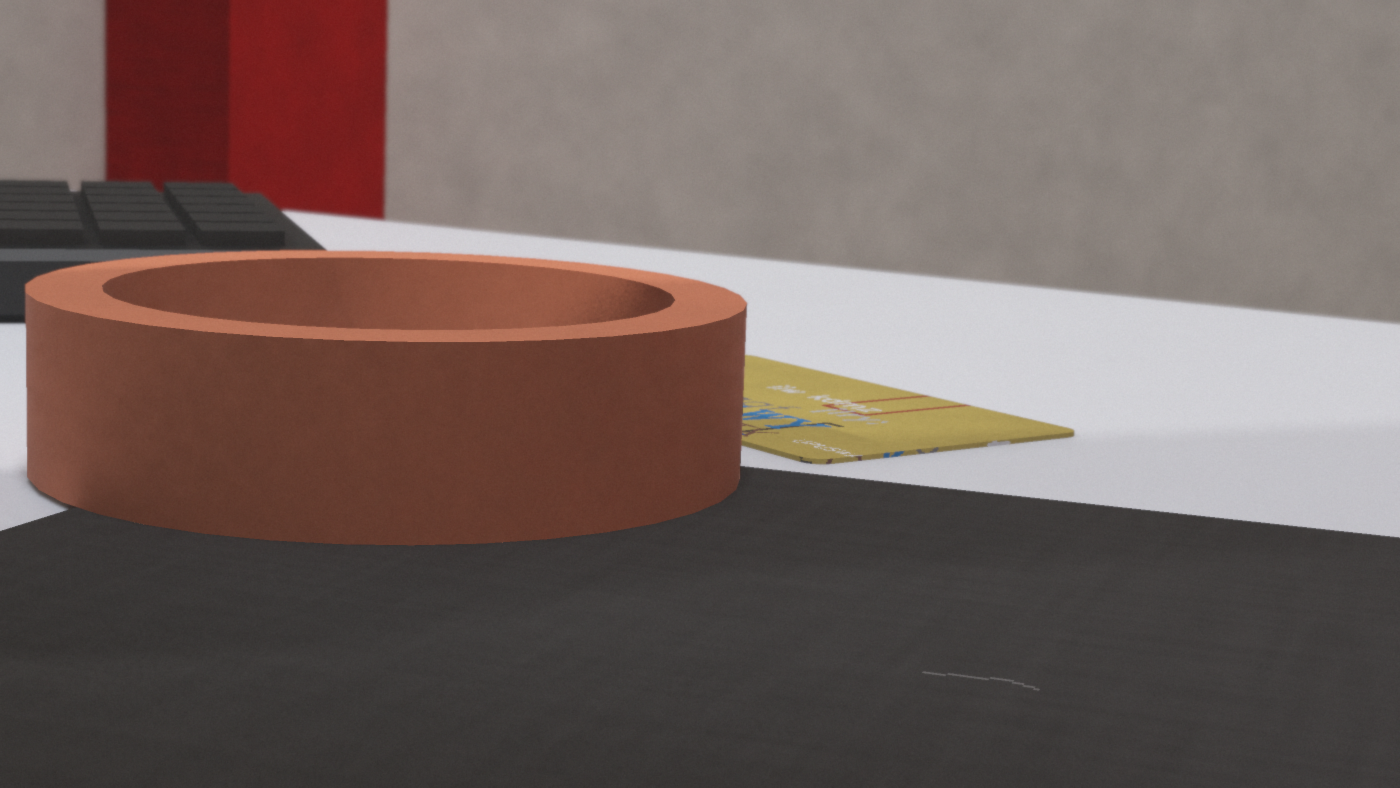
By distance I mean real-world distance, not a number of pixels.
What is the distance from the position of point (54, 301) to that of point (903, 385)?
0.165 meters

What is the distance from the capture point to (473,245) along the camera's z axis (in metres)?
0.614

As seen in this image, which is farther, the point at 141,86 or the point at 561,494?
the point at 141,86

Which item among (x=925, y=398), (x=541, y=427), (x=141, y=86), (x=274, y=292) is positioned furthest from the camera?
(x=141, y=86)

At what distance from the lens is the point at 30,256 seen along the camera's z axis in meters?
0.447

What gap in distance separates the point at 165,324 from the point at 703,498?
71 millimetres

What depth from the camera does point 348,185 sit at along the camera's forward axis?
91.37 inches

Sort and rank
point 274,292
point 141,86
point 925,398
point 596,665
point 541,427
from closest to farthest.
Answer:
point 596,665 < point 541,427 < point 274,292 < point 925,398 < point 141,86

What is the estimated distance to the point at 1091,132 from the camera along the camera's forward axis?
95.54 inches

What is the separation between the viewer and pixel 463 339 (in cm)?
28.0

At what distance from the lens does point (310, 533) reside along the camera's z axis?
28.0cm

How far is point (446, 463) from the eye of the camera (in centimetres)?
28.0

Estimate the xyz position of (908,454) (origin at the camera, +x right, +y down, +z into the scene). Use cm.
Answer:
(3.1, 0.9, 35.2)

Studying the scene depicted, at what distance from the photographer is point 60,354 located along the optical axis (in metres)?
0.293

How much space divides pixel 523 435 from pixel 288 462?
0.027 metres

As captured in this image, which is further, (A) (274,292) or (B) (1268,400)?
(B) (1268,400)

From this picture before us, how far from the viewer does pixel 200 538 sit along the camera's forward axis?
28.0cm

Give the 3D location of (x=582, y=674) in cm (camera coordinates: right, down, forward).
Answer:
(-1.1, 2.7, 23.0)

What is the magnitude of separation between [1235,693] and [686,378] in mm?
91

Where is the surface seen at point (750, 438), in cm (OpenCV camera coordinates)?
(0.7, 0.7, 35.6)

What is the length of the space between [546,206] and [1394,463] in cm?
205.3

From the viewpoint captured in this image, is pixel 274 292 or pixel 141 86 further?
pixel 141 86

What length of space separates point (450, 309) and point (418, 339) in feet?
0.272
